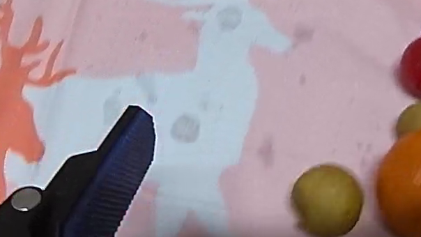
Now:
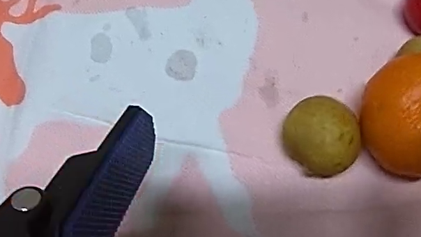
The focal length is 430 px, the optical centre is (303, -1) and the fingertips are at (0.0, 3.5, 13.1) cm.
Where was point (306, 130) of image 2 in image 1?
[303, 192]
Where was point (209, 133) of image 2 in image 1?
[210, 192]
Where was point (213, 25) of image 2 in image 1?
[216, 89]
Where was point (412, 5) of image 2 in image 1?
[406, 67]
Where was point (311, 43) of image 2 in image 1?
[308, 106]
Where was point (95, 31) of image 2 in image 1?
[107, 94]
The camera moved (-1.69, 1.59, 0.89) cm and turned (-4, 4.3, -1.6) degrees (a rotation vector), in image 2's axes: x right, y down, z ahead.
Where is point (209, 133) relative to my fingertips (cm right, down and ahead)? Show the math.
In image 1: (210, 192)
Lens distortion: too large to triangulate
Depth ≈ 15.3 cm
Right of the camera ≈ -3.5 cm
Down from the camera ≈ 5.0 cm
Offset = (right, down, depth) - fingertips = (-3.5, 5.0, 15.3) - (0.0, 3.5, 13.1) = (-3.5, 1.5, 2.2) cm
Between the fingers? no
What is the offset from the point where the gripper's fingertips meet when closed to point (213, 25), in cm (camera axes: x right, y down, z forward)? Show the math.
In image 1: (216, 89)
Lens distortion: small
With the camera's turn undone = (216, 89) rotated by (4, -4.3, 1.6) degrees = (181, 56)
Shift in x = 181 - 213 = -32 px
Pixels from centre = 181 - 303 = -122 px
Depth = (focal length × move right - pixels from centre × move ahead) / shift = (430 × (-1.69) - (-122) × 0.89) / (-32) = (-726.7 - (-108.58)) / (-32) = -618.12 / (-32) = 19.3 cm
Right of the camera = (x - centre x) × depth / focal length = (213 - 303) × 19.3 / 430 = -4.0 cm
Down from the camera = (y - centre y) × depth / focal length = (25 - (-1)) × 19.3 / 430 = 1.2 cm
Offset = (right, down, depth) - fingertips = (-4.0, 1.2, 19.3) - (0.0, 3.5, 13.1) = (-4.0, -2.3, 6.2) cm
Between the fingers? no
